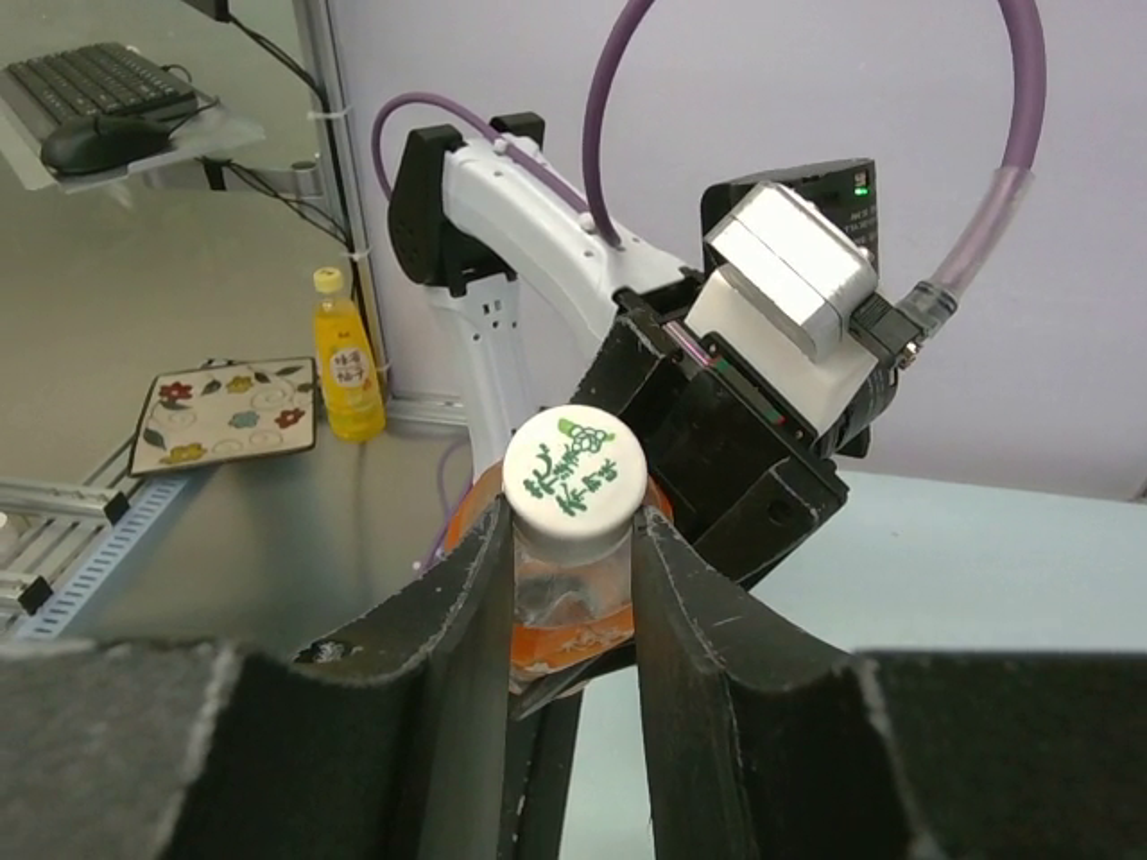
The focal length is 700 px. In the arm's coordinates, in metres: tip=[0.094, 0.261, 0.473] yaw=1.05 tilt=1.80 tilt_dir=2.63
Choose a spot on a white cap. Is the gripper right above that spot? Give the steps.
White cap: at (576, 475)
Spot straight below the gripper: (575, 513)
Gap right in the image ≈ 0.000 m
Gap up in the image ≈ 0.001 m
Image right, in the arm's axes = (cos(yaw), sin(yaw)) = (cos(1.05), sin(1.05)) = (0.498, 0.867)
Image up, in the arm's axes = (-sin(yaw), cos(yaw)) = (-0.867, 0.498)
Move = gap right × image right + gap up × image up = 0.000 × (0.498, 0.867) + 0.001 × (-0.867, 0.498) = (-0.001, 0.000) m
Target = tip + move = (0.094, 0.261) + (-0.001, 0.000) = (0.093, 0.261) m
Distance to move = √((-0.001)² + 0.000²) = 0.001 m
Lined up (within 0.02 m)? 0.001 < 0.02, so yes
